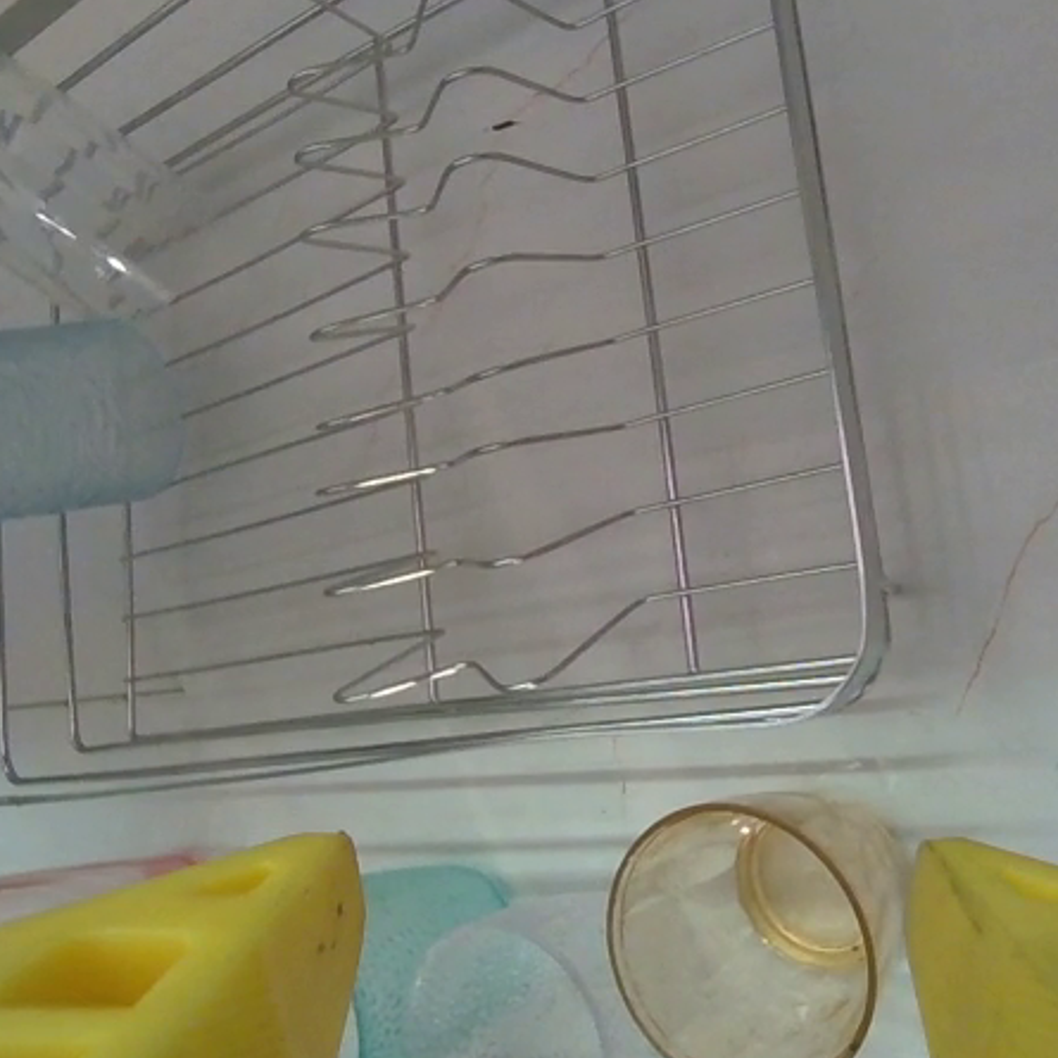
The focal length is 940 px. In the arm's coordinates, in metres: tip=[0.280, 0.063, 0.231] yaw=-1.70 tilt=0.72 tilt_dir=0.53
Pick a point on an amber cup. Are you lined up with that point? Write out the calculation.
Amber cup: at (747, 942)
Where the gripper would land, going straight down: (971, 712)
Offset right in the picture ≈ -0.072 m
Offset up in the picture ≈ -0.078 m
Picture right, in the arm's axes = (cos(yaw), sin(yaw)) = (cos(-1.70), sin(-1.70)) = (-0.129, -0.992)
Picture up, in the arm's axes = (-sin(yaw), cos(yaw)) = (0.992, -0.129)
Move = offset right × picture right + offset up × picture up = -0.072 × (-0.129, -0.992) + (-0.078) × (0.992, -0.129) = (-0.068, 0.081) m
Goal = tip + move = (0.280, 0.063) + (-0.068, 0.081) = (0.212, 0.144) m
Distance to move = √((-0.068)² + 0.081²) = 0.106 m
Lined up (within 0.02 m)? 0.106 ≥ 0.02, so no
